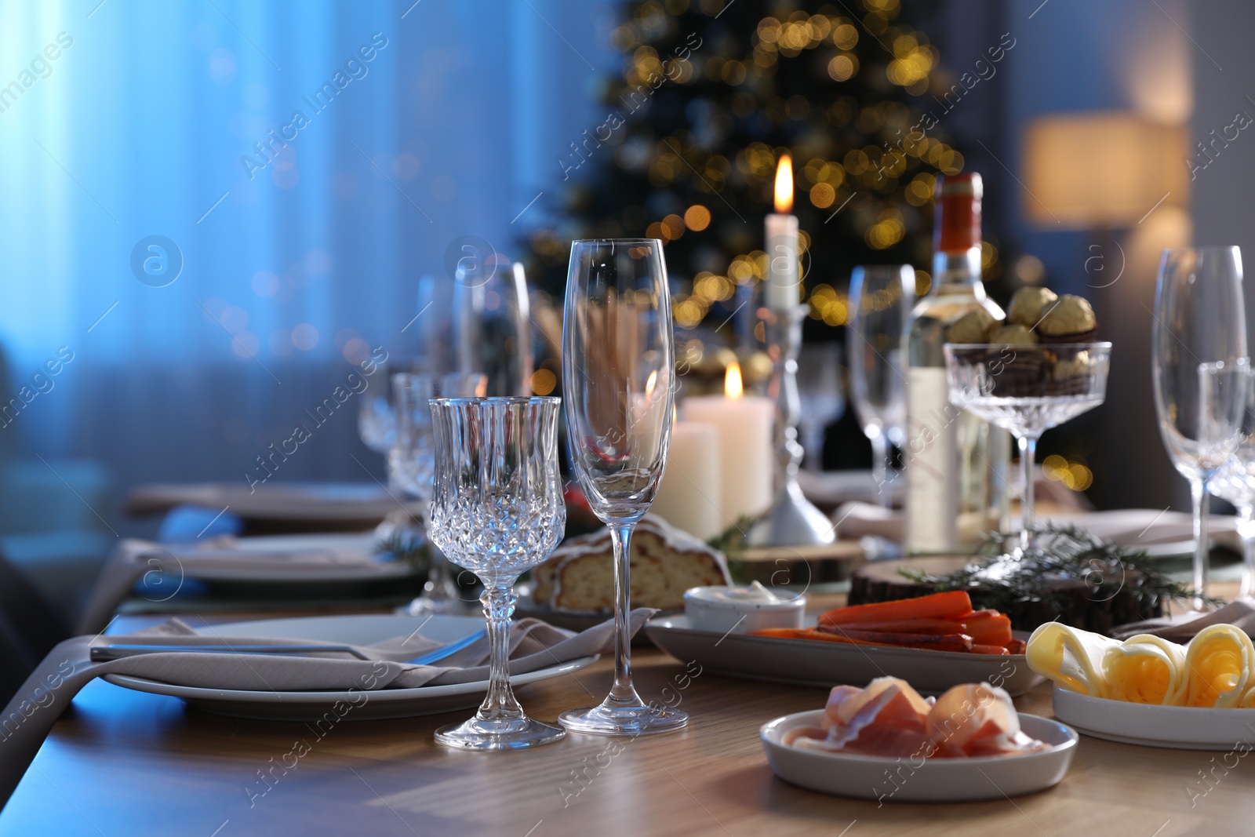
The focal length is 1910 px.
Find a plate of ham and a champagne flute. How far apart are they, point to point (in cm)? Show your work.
Plate of ham: pixel (920, 746), depth ≈ 85.1 cm
Champagne flute: pixel (619, 431), depth ≈ 98.8 cm
Difference across the image ≈ 19.4 cm
Depth difference = 98.8 - 85.1 = 13.7 cm
Total distance = √(difference across the image² + depth difference²) = √(19.4² + 13.7²) = 23.7 cm
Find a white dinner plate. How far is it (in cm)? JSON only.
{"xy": [326, 700], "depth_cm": 97.8}
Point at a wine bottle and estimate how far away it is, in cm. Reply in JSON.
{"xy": [933, 422], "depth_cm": 142.5}
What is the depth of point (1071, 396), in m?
1.218
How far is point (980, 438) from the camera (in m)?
1.418
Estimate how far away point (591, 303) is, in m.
0.985
